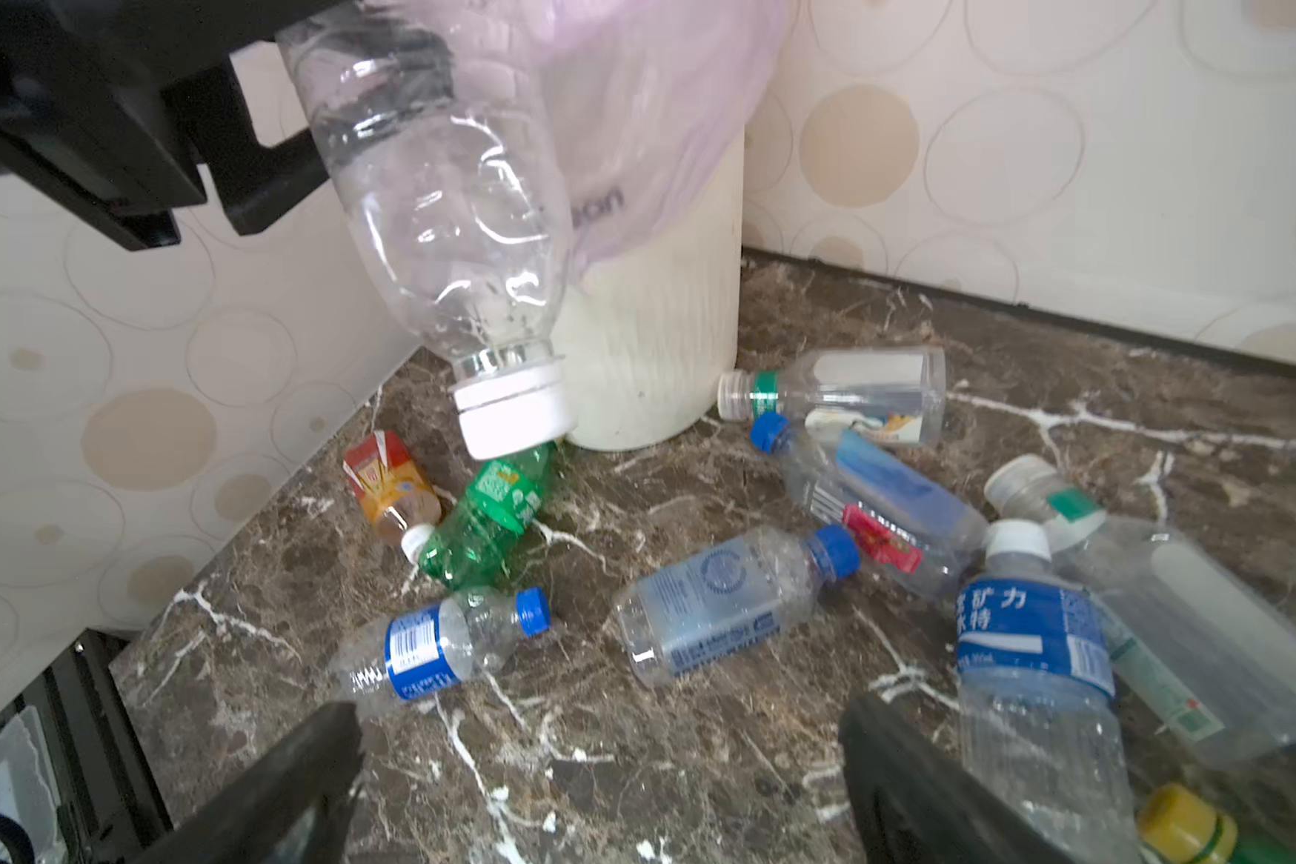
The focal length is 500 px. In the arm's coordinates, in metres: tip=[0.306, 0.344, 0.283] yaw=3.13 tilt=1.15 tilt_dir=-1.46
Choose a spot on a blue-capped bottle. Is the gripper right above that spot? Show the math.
Blue-capped bottle: pixel (420, 653)
Where the gripper would land: (713, 811)
Offset right in the image ≈ -0.183 m
Offset up in the image ≈ 0.086 m
Image right, in the arm's axes = (cos(yaw), sin(yaw)) = (cos(3.13), sin(3.13)) = (-1.000, 0.012)
Image up, in the arm's axes = (-sin(yaw), cos(yaw)) = (-0.012, -1.000)
Move = offset right × image right + offset up × image up = -0.183 × (-1.000, 0.012) + 0.086 × (-0.012, -1.000) = (0.182, -0.088) m
Goal = tip + move = (0.306, 0.344) + (0.182, -0.088) = (0.488, 0.256) m
Distance to move = √(0.182² + (-0.088)²) = 0.202 m
Lined up (within 0.02 m)? 0.202 ≥ 0.02, so no
